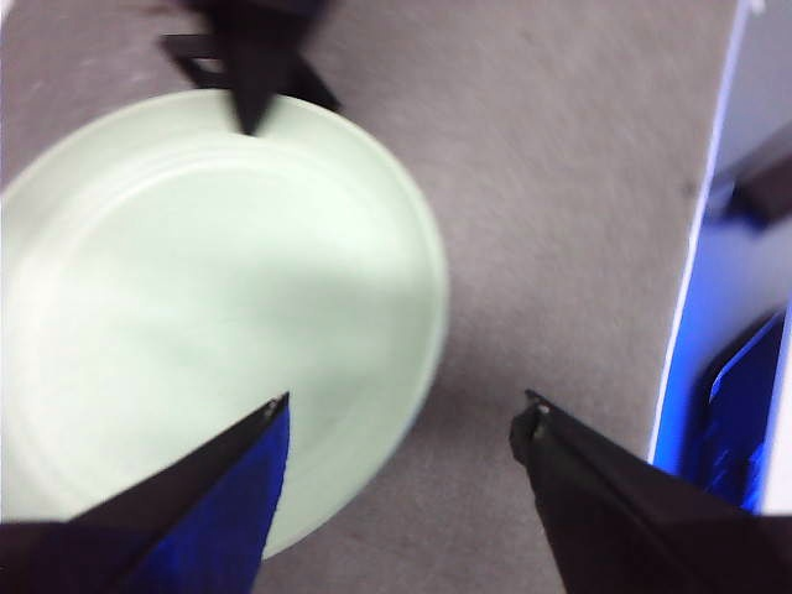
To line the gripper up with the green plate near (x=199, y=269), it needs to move 93 mm to the left.
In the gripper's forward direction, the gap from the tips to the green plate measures 130 mm.
